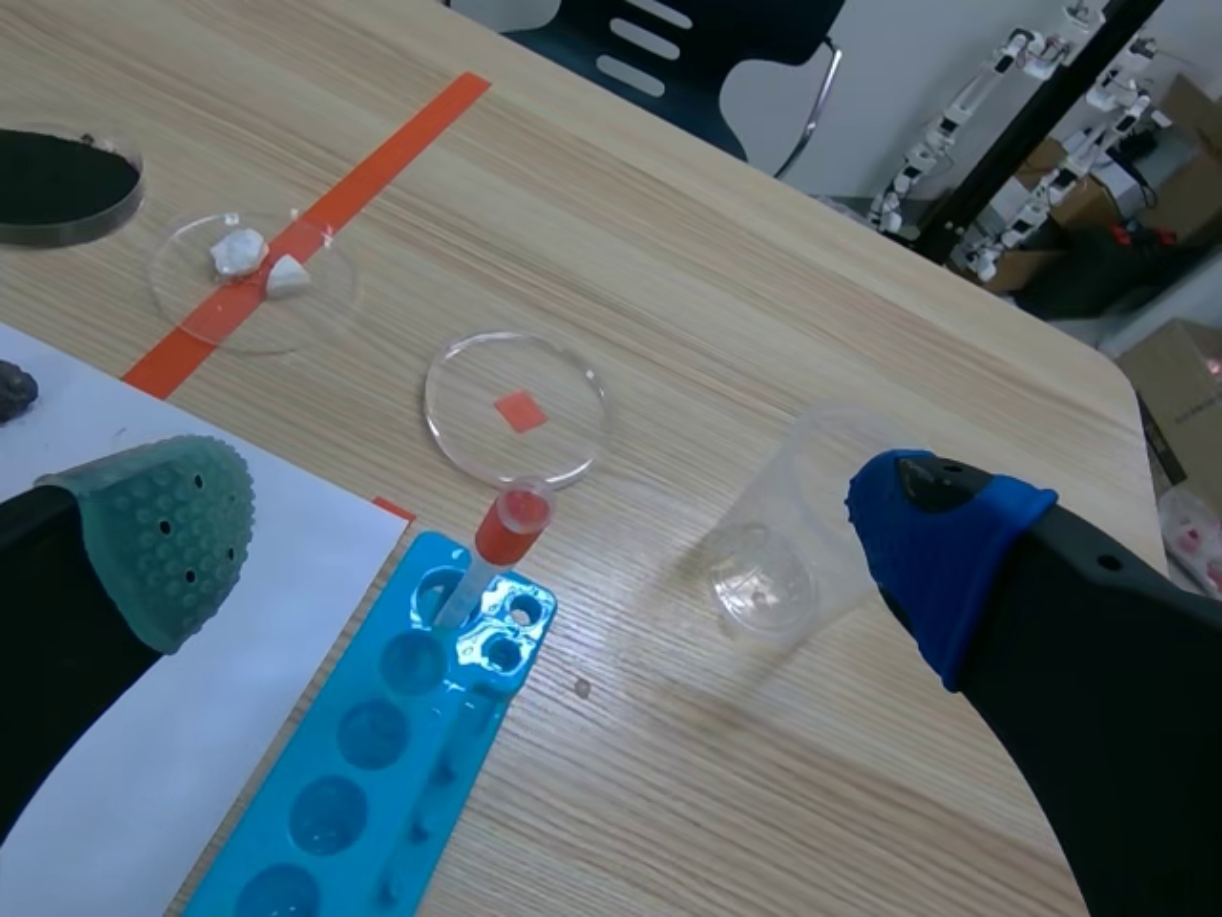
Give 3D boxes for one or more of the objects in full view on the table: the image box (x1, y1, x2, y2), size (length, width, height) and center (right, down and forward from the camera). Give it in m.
clear plastic cup: [703, 403, 920, 646], [0.067, 0.052, 0.089], [0.073, 0.028, 0.308] m

